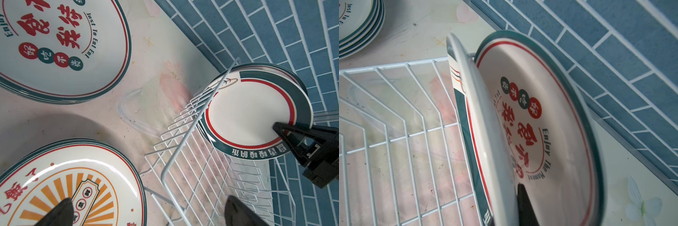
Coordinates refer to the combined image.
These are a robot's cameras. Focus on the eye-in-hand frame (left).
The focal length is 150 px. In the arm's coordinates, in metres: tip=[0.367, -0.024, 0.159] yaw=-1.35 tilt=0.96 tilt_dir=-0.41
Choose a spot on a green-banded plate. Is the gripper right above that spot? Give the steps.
Green-banded plate: pixel (243, 116)
Going straight down, the gripper lands at: (81, 182)
Error right in the image ≈ 0.306 m
Error up in the image ≈ 0.104 m
Image right, in the arm's axes = (cos(yaw), sin(yaw)) = (cos(-1.35), sin(-1.35)) = (0.219, -0.976)
Image up, in the arm's axes = (-sin(yaw), cos(yaw)) = (0.976, 0.219)
Move = error right × image right + error up × image up = 0.306 × (0.219, -0.976) + 0.104 × (0.976, 0.219) = (0.169, -0.276) m
New position = tip + move = (0.367, -0.024) + (0.169, -0.276) = (0.536, -0.300) m
Length of the move = √(0.169² + (-0.276)²) = 0.324 m
Lined up (within 0.02 m)? 0.324 ≥ 0.02, so no
